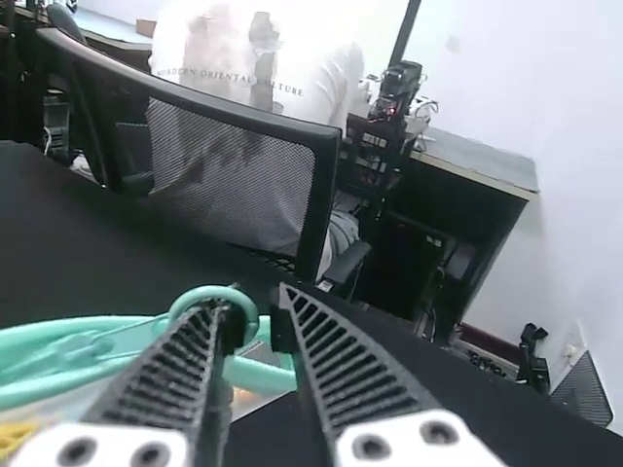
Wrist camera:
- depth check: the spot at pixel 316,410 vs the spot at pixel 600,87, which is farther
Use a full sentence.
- Ranking the spot at pixel 316,410 and the spot at pixel 600,87 by depth, the farther comes out as the spot at pixel 600,87.
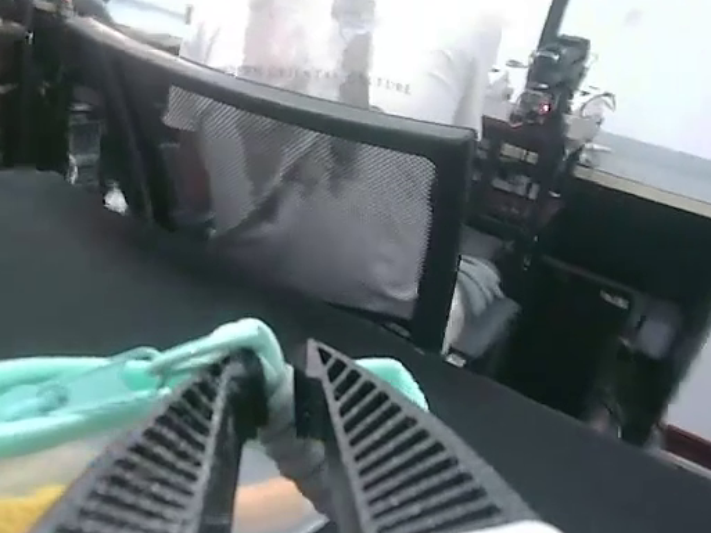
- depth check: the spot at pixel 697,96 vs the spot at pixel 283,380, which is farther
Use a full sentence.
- Ranking the spot at pixel 697,96 and the spot at pixel 283,380 by depth, the farther comes out as the spot at pixel 697,96.
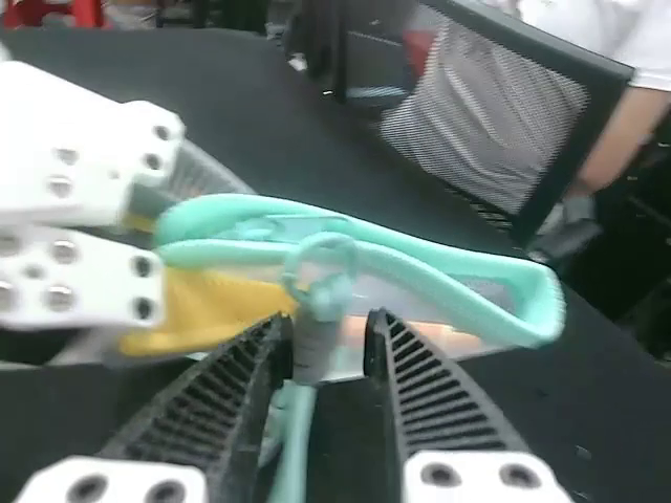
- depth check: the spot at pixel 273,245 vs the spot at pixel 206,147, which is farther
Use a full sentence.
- Ranking the spot at pixel 273,245 and the spot at pixel 206,147 by depth, the farther comes out as the spot at pixel 206,147.
